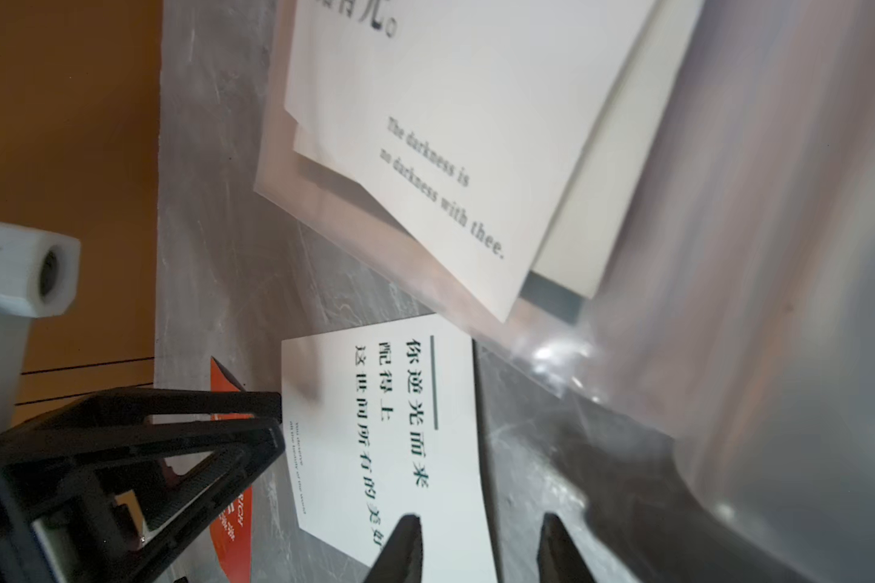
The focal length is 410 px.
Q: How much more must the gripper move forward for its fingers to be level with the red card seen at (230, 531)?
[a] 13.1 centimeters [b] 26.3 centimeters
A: a
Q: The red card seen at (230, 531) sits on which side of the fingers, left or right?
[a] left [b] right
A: a
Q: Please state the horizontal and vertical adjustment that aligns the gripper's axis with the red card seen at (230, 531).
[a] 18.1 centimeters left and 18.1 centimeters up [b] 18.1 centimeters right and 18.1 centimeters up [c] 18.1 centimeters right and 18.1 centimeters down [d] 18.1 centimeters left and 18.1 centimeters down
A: d
